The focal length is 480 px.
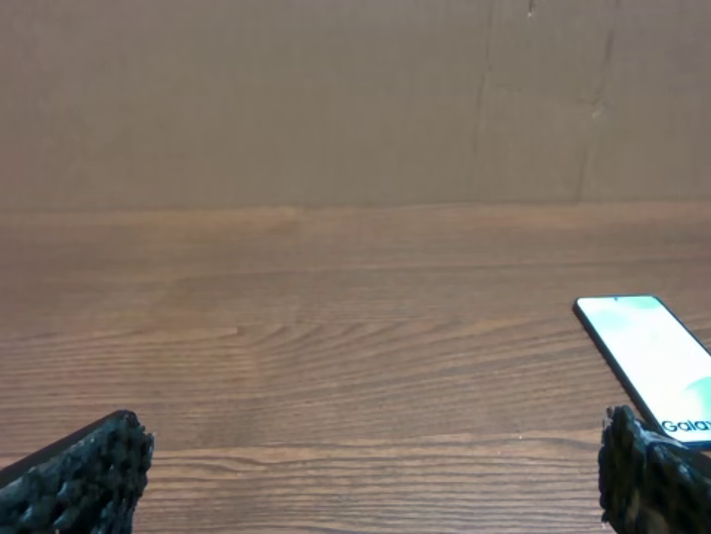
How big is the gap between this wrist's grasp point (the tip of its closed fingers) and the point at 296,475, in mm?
210

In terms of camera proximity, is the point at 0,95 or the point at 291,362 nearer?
the point at 291,362

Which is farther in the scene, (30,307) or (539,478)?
(30,307)

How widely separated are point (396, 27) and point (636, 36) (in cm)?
27.6

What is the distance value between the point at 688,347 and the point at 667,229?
24.6cm

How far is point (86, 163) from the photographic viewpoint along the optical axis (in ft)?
1.97

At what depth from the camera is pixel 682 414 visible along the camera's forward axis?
0.30 meters

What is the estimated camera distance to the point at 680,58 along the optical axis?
1.777 feet

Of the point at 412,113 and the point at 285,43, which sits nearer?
the point at 285,43

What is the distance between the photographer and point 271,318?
0.41 meters

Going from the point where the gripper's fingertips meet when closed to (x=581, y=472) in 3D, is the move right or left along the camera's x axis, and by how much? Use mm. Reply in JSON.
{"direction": "right", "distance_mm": 129}

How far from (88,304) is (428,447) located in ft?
1.09

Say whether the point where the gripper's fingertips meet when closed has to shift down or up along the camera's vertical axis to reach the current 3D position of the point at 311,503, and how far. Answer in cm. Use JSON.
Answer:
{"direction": "down", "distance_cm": 9.6}

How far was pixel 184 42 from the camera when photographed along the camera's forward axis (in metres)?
0.53

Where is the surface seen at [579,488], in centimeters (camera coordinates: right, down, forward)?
(12.8, 12.6, 26.5)

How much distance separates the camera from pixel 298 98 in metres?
0.56

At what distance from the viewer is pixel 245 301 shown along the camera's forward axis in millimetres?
439

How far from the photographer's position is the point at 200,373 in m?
0.36

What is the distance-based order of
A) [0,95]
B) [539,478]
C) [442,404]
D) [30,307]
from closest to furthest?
[539,478] → [442,404] → [30,307] → [0,95]

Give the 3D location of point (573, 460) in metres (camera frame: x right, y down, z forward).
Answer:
(0.132, 0.117, 0.282)

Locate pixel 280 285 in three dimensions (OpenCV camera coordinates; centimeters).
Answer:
(-7.0, 1.8, 46.0)

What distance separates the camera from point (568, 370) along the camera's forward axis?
349mm

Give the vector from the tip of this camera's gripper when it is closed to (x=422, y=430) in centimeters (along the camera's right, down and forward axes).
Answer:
(3.9, 7.1, 21.1)

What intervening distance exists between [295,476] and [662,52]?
60.0 centimetres

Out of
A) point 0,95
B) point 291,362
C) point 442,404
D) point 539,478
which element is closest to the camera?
point 539,478

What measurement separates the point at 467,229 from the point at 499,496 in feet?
1.12

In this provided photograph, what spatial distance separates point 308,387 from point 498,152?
403 millimetres
